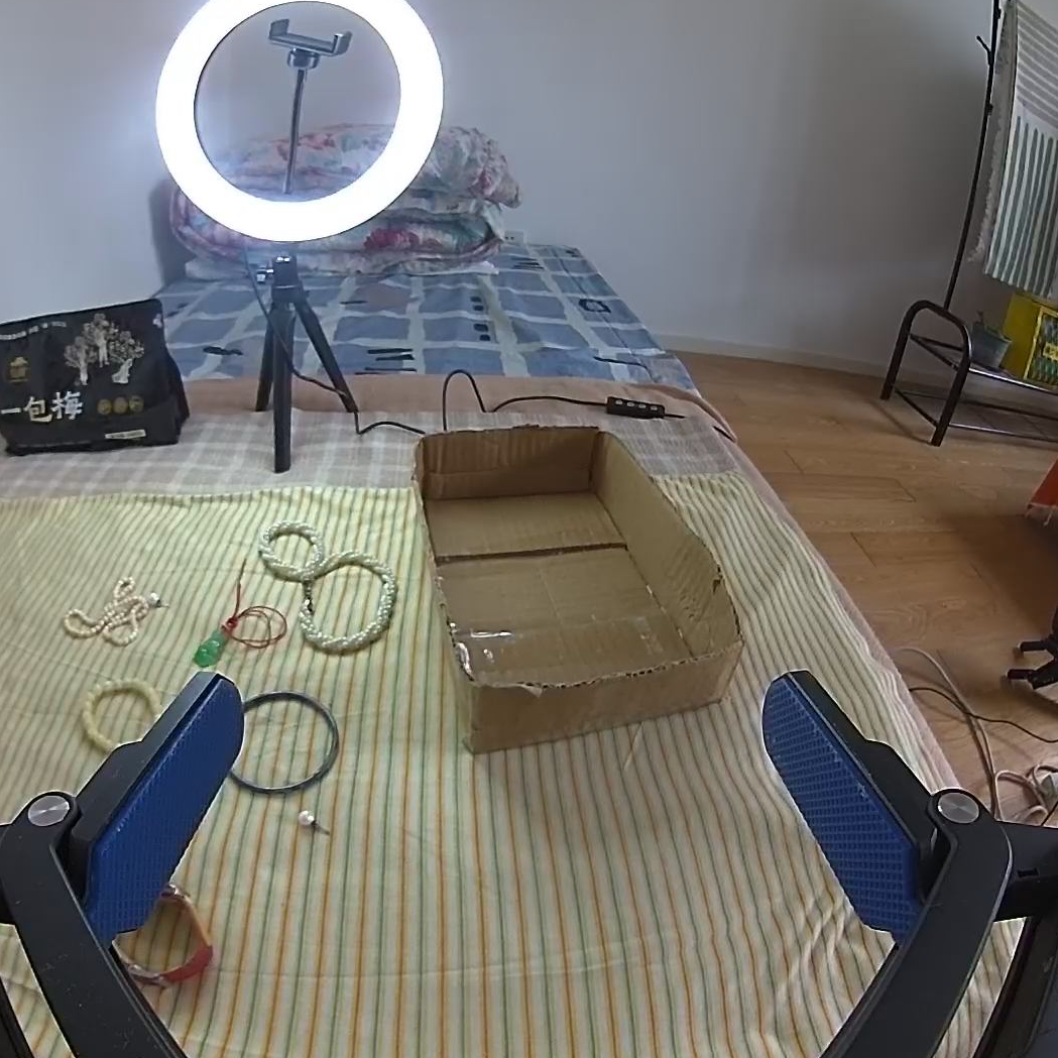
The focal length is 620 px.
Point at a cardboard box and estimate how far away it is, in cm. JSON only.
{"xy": [585, 606], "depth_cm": 42.7}
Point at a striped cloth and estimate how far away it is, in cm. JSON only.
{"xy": [613, 929], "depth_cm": 24.2}
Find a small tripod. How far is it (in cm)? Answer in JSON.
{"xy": [288, 301], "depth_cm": 54.9}
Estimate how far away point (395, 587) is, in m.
0.429
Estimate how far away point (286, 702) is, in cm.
34.3
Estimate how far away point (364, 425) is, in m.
0.639
